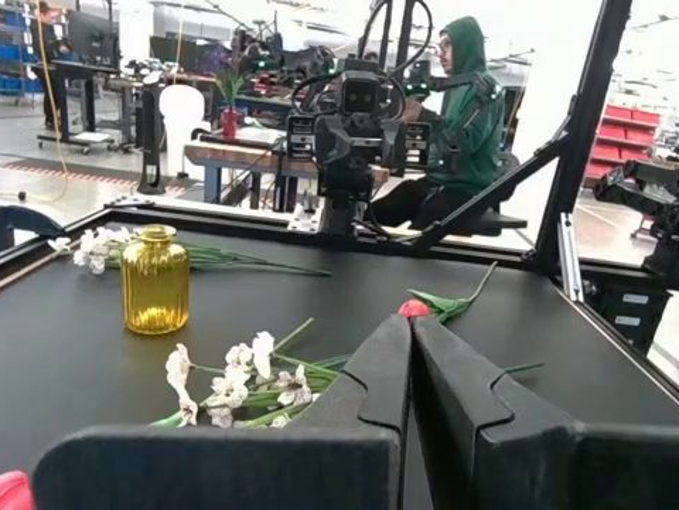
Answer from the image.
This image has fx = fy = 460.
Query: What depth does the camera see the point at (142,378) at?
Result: 39.3 cm
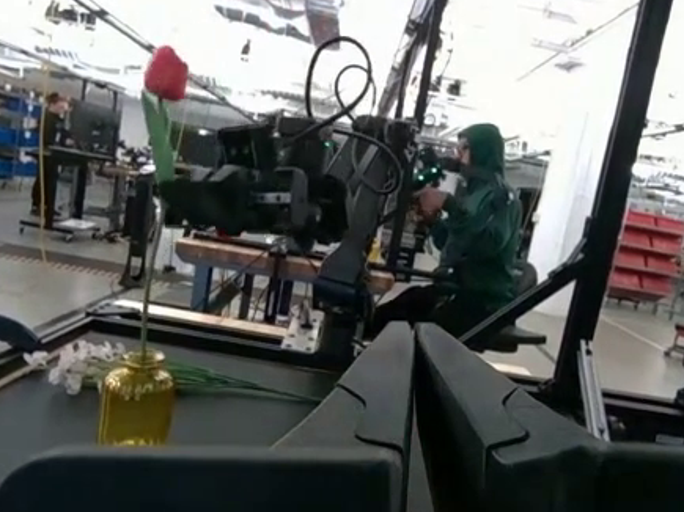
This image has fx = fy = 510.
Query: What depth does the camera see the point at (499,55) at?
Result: 428.7 cm
